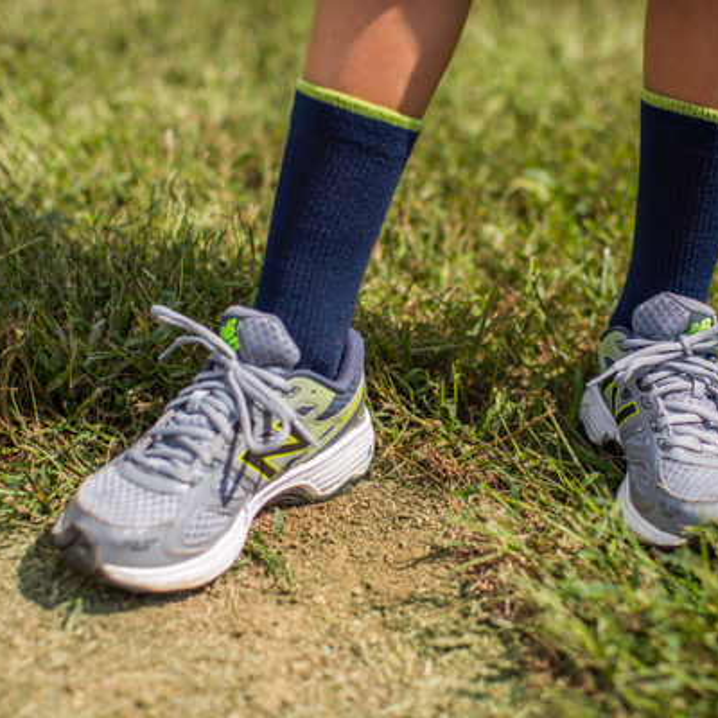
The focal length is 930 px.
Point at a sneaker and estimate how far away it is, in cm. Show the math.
Pixel: (221, 458)
Edge pixels: (85, 569), (361, 343)
Size in pixels = sqrt((361 - 85)^2 + (569 - 343)^2) = 357 px
Real size ≈ 21.5 cm
Distance from the camera = focal length * real size / size in pixels = 930 * 21.5 / 357 = 56.0 cm
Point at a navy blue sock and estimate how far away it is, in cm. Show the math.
Pixel: (331, 218)
Edge pixels: (298, 365), (352, 99)
Size in pixels = sqrt((352 - 298)^2 + (365 - 99)^2) = 271 px
Real size ≈ 16.2 cm
Distance from the camera = focal length * real size / size in pixels = 930 * 16.2 / 271 = 55.6 cm
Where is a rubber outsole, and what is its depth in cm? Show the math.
Pixel: (232, 542)
Edge pixels: (103, 578), (372, 453)
Size in pixels = sqrt((372 - 103)^2 + (578 - 453)^2) = 297 px
Real size ≈ 19.1 cm
Distance from the camera = focal length * real size / size in pixels = 930 * 19.1 / 297 = 59.8 cm
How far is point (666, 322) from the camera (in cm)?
62.4
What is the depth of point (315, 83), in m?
0.54
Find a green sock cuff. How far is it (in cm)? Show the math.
Pixel: (359, 106)
Edge pixels: (298, 85), (424, 126)
Size in pixels = sqrt((424 - 298)^2 + (126 - 85)^2) = 133 px
Real size ≈ 7.6 cm
Distance from the camera = focal length * real size / size in pixels = 930 * 7.6 / 133 = 53.1 cm
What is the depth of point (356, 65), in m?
0.53
